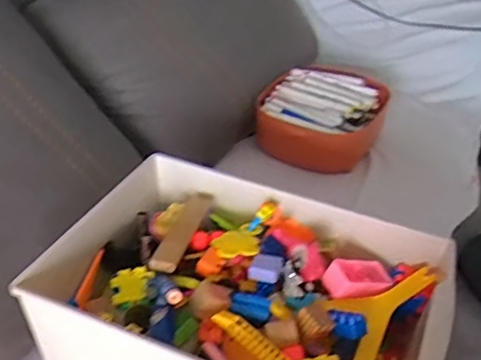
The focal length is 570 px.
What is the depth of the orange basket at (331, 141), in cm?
113.5
